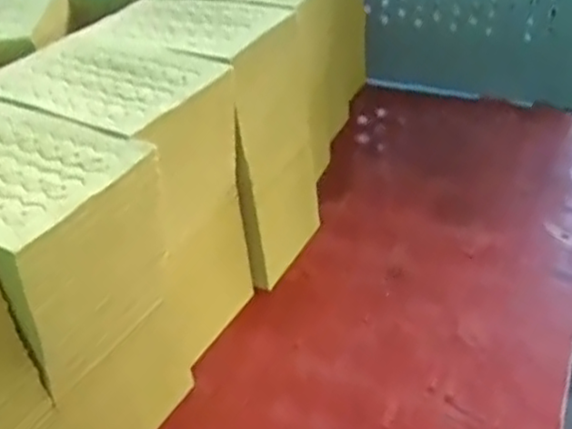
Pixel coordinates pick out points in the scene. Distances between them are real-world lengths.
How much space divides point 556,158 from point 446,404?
1.347ft

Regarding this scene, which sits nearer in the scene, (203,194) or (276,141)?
(203,194)

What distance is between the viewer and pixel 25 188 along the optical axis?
41.5 cm

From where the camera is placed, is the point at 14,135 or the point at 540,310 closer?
the point at 14,135

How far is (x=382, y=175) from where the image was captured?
0.813 meters

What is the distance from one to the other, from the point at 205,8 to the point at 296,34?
0.085 metres

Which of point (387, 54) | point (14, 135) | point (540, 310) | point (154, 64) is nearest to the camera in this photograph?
point (14, 135)

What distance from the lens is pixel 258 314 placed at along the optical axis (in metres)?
0.641

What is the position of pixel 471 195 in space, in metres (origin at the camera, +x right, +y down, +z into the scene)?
(0.193, -0.019, 0.743)

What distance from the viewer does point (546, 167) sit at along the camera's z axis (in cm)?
83.0

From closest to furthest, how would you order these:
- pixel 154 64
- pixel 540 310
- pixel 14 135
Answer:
1. pixel 14 135
2. pixel 154 64
3. pixel 540 310

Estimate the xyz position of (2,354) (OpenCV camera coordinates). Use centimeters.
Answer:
(-16.0, 7.9, 40.3)

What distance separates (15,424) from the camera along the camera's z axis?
42.0 cm

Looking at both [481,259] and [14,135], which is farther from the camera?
[481,259]

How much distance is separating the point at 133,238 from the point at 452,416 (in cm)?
27.4

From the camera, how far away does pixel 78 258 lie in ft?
1.370

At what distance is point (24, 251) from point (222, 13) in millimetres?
325

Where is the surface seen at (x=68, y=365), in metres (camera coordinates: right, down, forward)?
(-0.135, 0.094, 0.442)

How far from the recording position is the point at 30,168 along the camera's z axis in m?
0.433

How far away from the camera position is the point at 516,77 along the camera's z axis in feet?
3.615

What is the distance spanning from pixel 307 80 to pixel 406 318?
0.243 metres

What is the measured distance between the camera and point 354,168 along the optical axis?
0.837 m

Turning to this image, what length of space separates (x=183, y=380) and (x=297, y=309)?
0.438 feet
